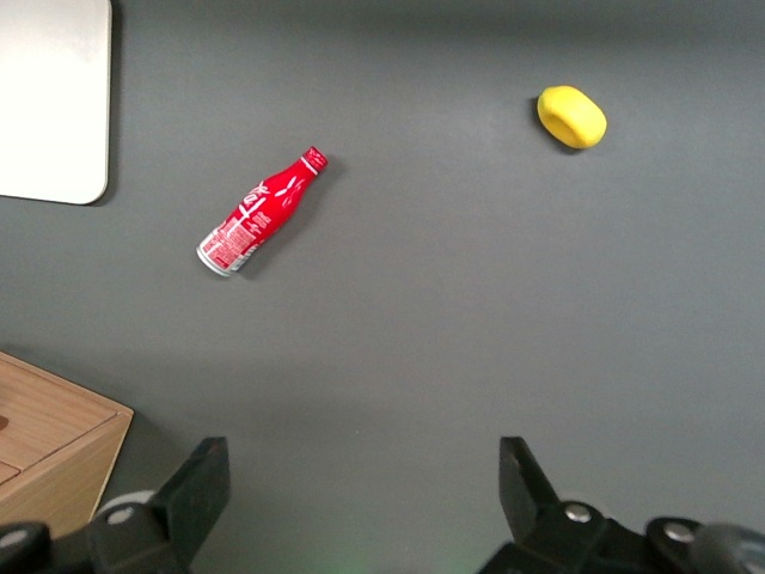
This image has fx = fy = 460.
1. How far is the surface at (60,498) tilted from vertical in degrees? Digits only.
1
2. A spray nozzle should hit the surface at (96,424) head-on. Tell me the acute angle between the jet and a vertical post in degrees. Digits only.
88
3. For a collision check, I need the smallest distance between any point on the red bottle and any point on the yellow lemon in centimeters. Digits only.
25.3
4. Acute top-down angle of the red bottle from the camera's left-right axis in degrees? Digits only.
44
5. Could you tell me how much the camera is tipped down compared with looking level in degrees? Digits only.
83
